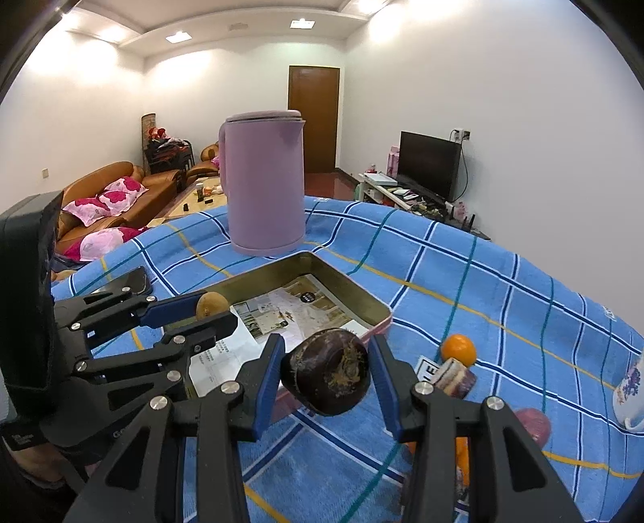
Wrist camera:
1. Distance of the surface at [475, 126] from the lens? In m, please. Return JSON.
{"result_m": 1.23}
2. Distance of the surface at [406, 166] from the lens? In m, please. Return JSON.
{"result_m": 1.95}
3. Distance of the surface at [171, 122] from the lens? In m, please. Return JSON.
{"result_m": 2.95}
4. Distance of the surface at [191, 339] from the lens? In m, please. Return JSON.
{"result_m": 0.13}
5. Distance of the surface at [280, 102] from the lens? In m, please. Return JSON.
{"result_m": 3.34}
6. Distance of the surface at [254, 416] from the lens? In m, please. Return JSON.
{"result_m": 0.06}
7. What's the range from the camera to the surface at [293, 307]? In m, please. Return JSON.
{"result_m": 0.29}
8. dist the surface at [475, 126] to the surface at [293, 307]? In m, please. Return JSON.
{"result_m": 1.78}
